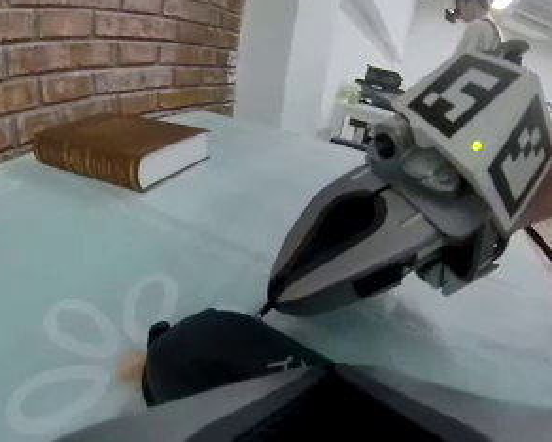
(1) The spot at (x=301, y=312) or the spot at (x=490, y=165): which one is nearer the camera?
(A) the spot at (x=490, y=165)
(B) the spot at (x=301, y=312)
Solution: (A) the spot at (x=490, y=165)
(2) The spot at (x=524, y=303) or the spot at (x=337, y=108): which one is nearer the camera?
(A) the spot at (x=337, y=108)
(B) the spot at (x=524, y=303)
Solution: (B) the spot at (x=524, y=303)
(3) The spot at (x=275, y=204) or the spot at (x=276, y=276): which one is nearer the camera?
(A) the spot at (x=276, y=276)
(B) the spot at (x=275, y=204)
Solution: (A) the spot at (x=276, y=276)
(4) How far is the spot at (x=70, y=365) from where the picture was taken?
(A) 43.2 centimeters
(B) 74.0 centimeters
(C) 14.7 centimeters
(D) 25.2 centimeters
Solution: (C) 14.7 centimeters
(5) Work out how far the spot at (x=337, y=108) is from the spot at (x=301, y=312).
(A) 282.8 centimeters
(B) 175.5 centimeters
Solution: (B) 175.5 centimeters
